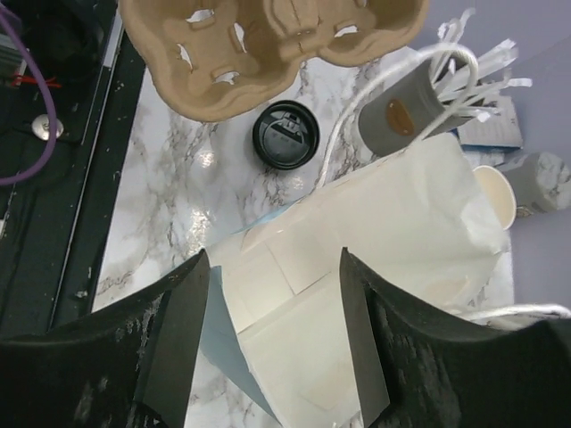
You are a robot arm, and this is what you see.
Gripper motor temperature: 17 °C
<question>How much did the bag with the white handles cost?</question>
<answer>I can't tell the bag's price from this photo.</answer>
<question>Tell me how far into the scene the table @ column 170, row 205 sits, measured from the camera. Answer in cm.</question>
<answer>43.6</answer>
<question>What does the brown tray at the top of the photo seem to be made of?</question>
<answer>It seems to be made of molded pulp or cardboard.</answer>
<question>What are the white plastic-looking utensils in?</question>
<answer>They are in a grey cylindrical container.</answer>
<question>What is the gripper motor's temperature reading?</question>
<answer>The gripper motor's temperature reads 17 °C.</answer>
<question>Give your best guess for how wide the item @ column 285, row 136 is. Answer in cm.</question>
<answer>9.4</answer>
